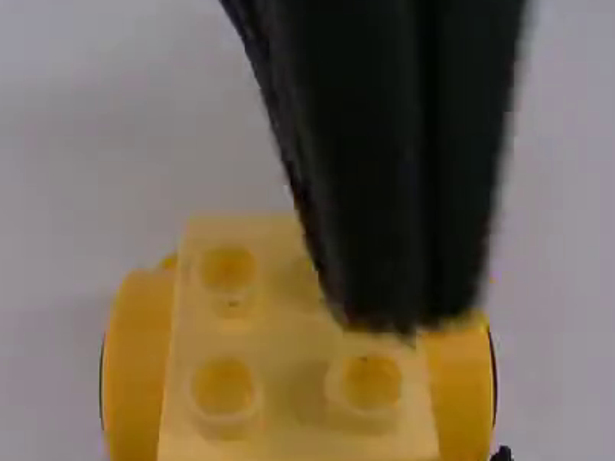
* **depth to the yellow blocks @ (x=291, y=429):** 0.06 m
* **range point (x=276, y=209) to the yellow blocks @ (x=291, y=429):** 0.09 m
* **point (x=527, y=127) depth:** 0.16 m
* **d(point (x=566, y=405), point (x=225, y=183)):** 0.09 m
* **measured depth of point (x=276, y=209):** 0.14 m
